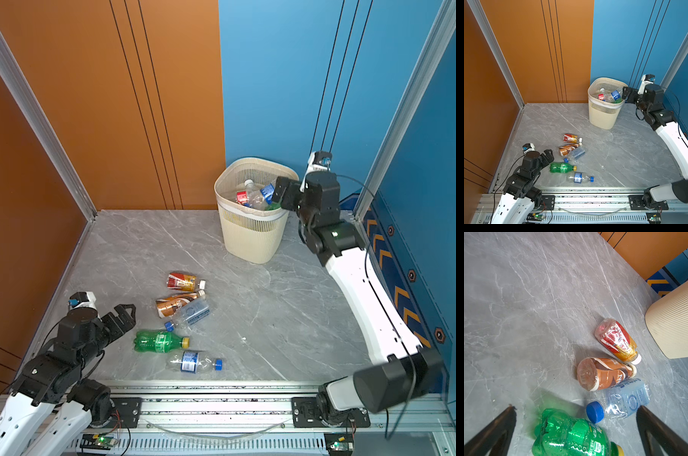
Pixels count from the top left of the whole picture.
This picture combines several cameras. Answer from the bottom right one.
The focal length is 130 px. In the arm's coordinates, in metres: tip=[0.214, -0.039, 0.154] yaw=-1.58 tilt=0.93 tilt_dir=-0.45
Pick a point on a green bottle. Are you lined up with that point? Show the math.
Green bottle: pixel (572, 435)
Where the gripper would land if lowered vertically: (532, 401)
Gap right in the image ≈ 0.047 m
Gap up in the image ≈ -0.041 m
Image right, in the arm's axes = (cos(yaw), sin(yaw)) = (cos(-1.58), sin(-1.58)) = (-0.009, -1.000)
Image up, in the arm's axes = (-sin(yaw), cos(yaw)) = (1.000, -0.009)
Move = gap right · image right + gap up · image up = 0.047 · (-0.009, -1.000) + (-0.041) · (1.000, -0.009) = (-0.041, -0.047) m
New position = tip + move = (0.214, -0.039) + (-0.041, -0.047) = (0.173, -0.086) m
Length of the move = √((-0.041)² + (-0.047)²) = 0.062 m
Lined up (within 0.02 m)? 0.062 ≥ 0.02, so no
